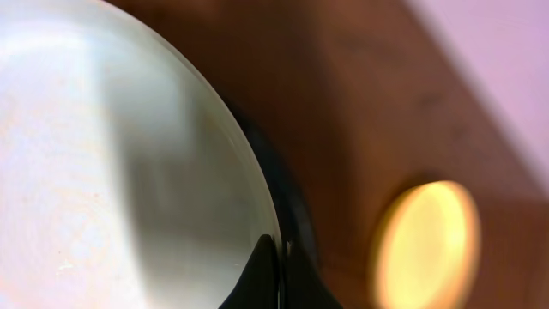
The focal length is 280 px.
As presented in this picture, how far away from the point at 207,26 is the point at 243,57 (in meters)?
0.033

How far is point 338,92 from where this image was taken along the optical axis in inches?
10.34

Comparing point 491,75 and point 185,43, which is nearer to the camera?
point 185,43

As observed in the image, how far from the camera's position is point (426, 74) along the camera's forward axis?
0.330 m

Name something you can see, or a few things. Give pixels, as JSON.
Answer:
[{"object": "plate", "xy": [112, 172]}]

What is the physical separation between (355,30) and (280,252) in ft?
0.826

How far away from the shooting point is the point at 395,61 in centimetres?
30.1

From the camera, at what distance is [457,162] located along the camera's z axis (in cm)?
37.7

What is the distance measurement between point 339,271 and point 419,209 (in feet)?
0.428

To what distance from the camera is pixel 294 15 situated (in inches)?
9.17

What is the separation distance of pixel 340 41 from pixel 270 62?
8.1 cm

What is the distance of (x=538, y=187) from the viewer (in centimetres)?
52.8

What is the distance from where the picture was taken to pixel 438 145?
35.2 centimetres

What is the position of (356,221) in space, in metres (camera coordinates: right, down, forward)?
(0.087, 0.070, 0.286)

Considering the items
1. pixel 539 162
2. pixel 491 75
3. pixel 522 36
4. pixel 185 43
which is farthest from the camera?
pixel 539 162

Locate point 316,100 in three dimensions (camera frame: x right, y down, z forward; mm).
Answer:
(41, -47, 251)

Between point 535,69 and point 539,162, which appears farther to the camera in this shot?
point 539,162

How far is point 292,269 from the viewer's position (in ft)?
0.229
